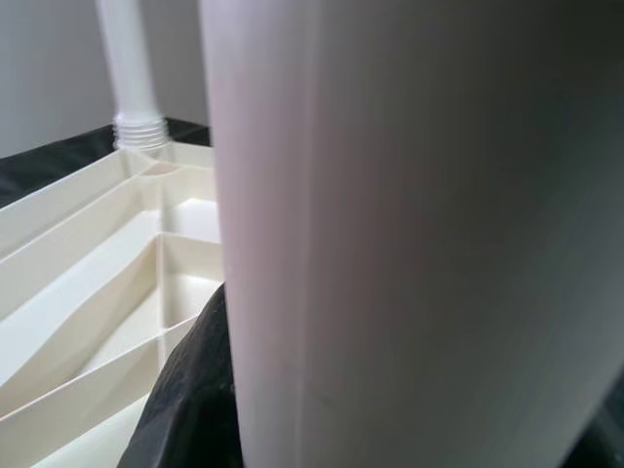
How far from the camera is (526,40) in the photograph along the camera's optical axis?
44 mm

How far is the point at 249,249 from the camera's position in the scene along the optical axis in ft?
0.209

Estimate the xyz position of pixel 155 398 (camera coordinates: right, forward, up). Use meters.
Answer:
(-0.025, 0.063, -0.027)

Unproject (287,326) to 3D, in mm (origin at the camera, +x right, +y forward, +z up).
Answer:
(-4, 62, -15)

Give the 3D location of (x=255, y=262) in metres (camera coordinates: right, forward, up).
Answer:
(-0.009, 0.063, -0.005)

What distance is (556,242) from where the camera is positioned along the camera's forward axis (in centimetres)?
5.2

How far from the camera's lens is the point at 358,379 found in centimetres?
6.1

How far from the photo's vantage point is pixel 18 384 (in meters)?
0.191

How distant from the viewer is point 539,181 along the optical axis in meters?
0.049

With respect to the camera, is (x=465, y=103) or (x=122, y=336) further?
(x=122, y=336)

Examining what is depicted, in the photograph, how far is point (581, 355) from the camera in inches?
2.37

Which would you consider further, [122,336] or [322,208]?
[122,336]

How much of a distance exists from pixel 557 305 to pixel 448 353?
0.65 inches

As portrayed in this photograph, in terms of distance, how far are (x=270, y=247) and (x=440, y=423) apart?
3.9 cm

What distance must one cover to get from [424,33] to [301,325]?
4.3cm

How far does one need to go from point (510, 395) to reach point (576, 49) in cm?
4.9

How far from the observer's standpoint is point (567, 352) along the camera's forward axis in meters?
0.059

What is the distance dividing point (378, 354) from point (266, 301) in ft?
0.063

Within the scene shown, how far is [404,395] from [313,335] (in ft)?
0.055

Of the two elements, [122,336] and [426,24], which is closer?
[426,24]

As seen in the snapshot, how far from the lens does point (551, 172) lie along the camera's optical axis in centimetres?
4.8
